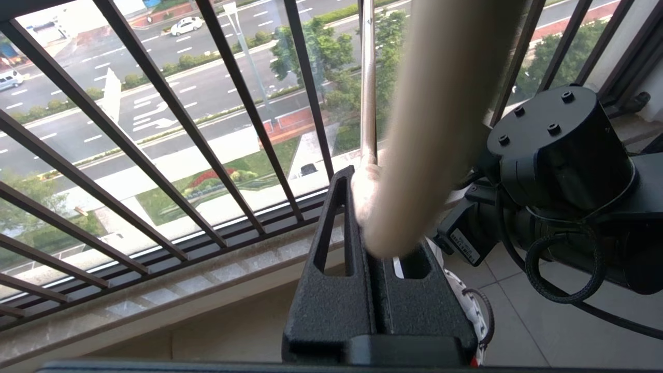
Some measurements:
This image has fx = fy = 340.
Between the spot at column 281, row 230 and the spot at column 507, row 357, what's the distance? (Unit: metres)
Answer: Roughly 0.91 metres.
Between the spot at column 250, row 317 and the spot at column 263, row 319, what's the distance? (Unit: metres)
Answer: Roughly 0.05 metres.
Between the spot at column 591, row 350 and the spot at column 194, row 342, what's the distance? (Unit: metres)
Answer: Roughly 1.41 metres.
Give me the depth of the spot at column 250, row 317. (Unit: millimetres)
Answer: Roughly 1260 millimetres.
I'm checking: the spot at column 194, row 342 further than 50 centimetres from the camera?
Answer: Yes.
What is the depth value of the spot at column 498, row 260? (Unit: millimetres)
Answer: Roughly 1368 millimetres.
